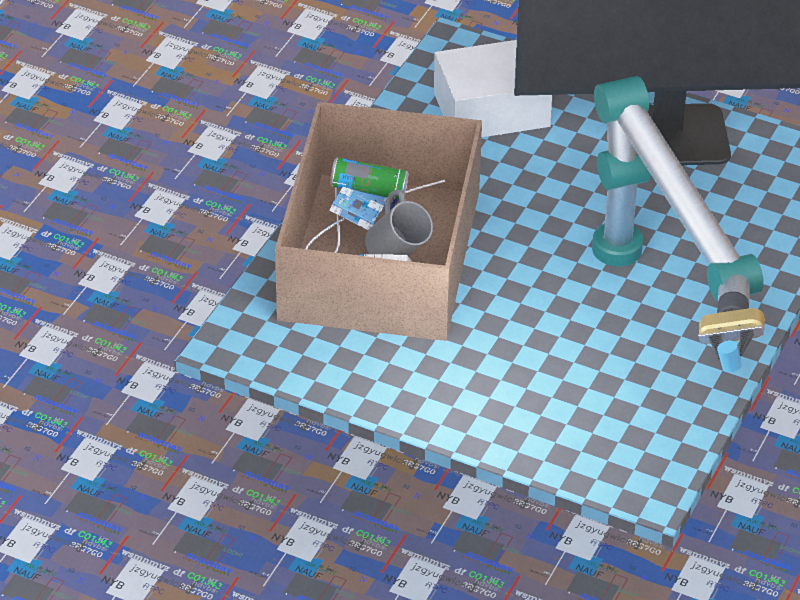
> how far is the box at (487, 89) from the can at (368, 177) in real life
Give it in feet.
It's about 1.3 feet.
> how far is the surface at (435, 75) from the cylinder at (729, 356) in real life
Give it in feet.
It's about 3.3 feet.
> how far is the surface at (593, 287) from the surface at (693, 296) in real life
Give it in feet.
It's about 0.6 feet.
> how far is the surface at (536, 585) from the surface at (404, 158) in real life
Give it in feet.
It's about 2.9 feet.
> how far is the surface at (512, 19) from the surface at (429, 181) in real life
Give it in feet.
It's about 5.4 feet.
